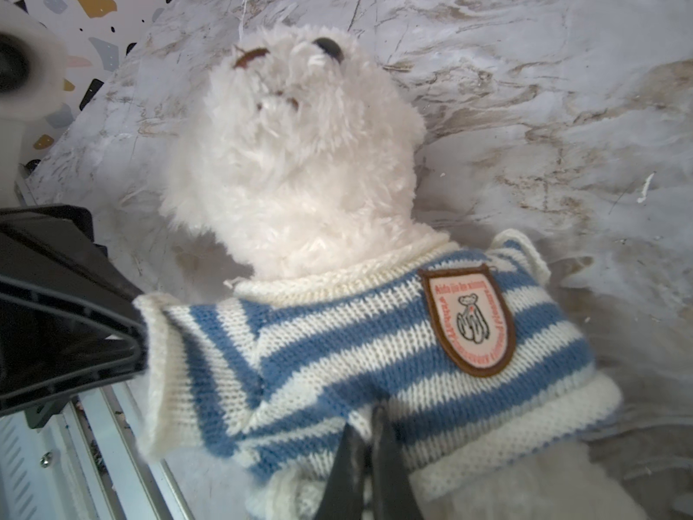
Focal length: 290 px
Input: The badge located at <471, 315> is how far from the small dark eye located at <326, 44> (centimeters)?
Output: 10.5 cm
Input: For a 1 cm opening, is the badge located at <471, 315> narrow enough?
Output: No
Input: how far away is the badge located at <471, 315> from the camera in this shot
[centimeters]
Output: 9.3 cm
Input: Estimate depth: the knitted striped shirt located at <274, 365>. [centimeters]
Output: 9.2 cm
